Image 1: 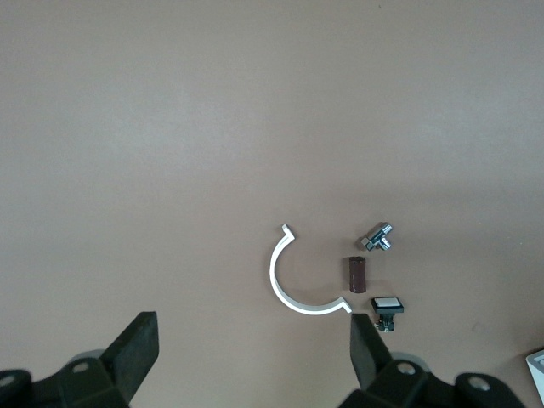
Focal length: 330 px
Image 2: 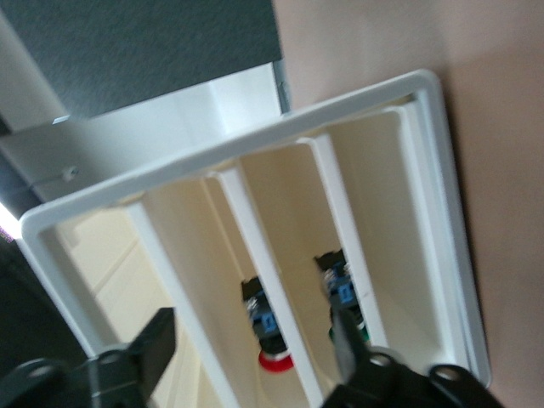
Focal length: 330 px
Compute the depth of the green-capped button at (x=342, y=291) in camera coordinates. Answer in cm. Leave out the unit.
27.1
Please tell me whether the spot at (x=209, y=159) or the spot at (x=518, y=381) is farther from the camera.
spot at (x=518, y=381)
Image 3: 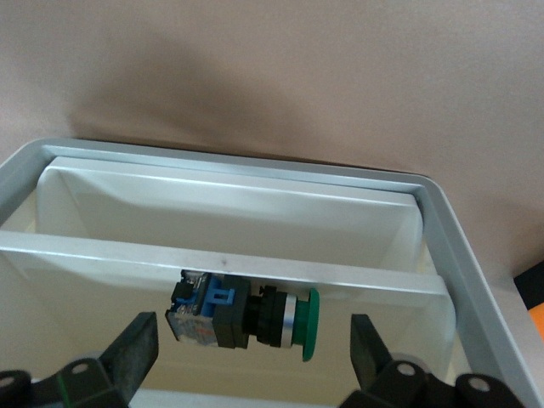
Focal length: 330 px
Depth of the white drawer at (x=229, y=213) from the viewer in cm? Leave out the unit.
24.6
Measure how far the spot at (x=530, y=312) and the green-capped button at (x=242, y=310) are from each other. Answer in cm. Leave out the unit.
26.2
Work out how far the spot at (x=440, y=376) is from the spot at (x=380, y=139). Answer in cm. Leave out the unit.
14.2
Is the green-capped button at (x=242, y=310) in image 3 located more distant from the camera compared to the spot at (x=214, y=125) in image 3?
No
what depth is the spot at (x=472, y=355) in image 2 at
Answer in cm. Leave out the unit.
28.7
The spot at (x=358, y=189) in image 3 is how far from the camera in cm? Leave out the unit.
22.7
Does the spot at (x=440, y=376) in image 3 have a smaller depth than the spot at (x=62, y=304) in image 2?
Yes
